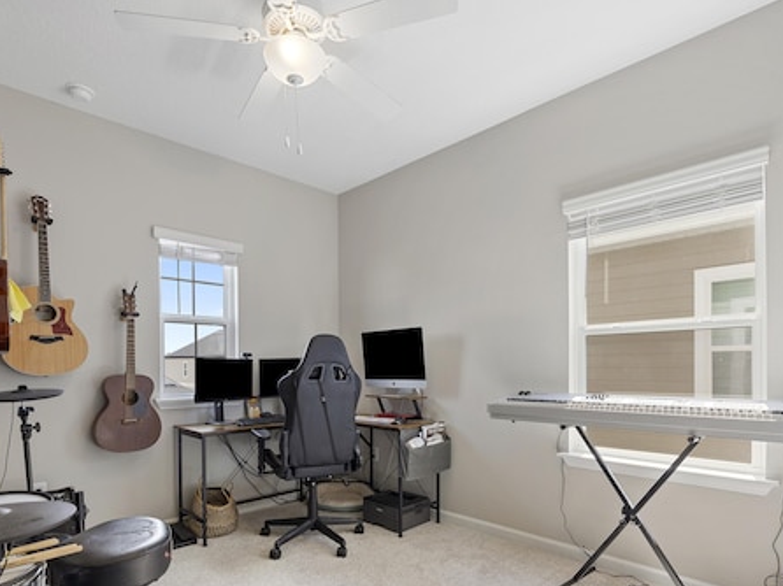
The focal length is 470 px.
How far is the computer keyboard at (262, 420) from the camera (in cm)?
366.4
